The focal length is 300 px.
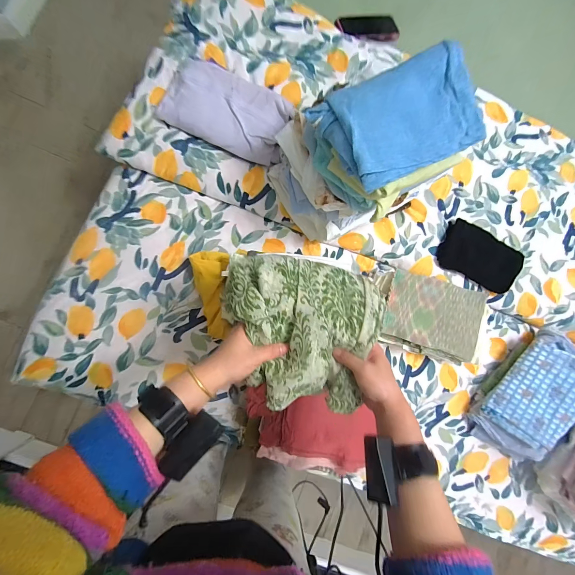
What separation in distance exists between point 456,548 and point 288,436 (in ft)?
1.11

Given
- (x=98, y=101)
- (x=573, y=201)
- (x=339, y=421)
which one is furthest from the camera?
(x=98, y=101)

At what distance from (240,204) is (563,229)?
0.81 meters

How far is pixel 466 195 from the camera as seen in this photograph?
72.3 centimetres

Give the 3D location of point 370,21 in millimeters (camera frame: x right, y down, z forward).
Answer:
(222, -707, 787)

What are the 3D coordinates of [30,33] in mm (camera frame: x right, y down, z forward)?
(-970, -957, 1118)

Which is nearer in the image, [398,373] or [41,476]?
[41,476]

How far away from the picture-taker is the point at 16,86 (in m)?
1.10

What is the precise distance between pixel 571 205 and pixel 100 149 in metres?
1.14

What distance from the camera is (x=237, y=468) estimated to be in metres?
1.18

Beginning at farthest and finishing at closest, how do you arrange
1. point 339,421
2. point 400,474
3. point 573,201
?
point 573,201 → point 339,421 → point 400,474

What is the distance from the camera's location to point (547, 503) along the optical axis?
73.9cm

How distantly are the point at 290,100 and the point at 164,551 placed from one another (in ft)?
2.85

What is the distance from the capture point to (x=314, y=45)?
2.311ft

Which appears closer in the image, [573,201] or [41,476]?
[41,476]

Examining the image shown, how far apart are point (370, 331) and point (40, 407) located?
1285 mm

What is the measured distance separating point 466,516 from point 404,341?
0.48 metres

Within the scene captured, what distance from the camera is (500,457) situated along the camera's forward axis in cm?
72.9

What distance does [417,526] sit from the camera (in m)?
0.32

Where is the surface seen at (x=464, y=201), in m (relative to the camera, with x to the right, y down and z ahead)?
(0.432, -0.210, 0.725)

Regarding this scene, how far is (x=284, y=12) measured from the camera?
69.9 centimetres

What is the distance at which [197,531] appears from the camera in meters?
0.45

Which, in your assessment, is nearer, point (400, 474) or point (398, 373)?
point (400, 474)
